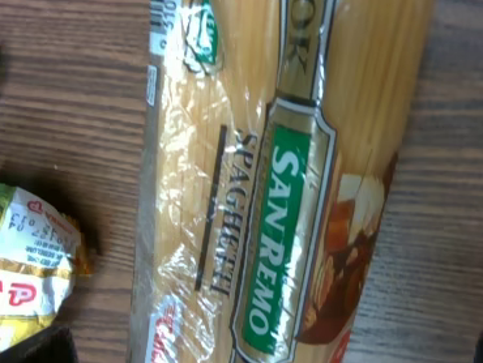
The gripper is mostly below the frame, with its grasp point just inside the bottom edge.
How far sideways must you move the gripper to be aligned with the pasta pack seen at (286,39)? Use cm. 0.3cm to the right.
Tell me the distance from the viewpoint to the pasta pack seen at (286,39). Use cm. 10.0cm.
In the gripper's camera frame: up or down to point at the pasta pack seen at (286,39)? Up.
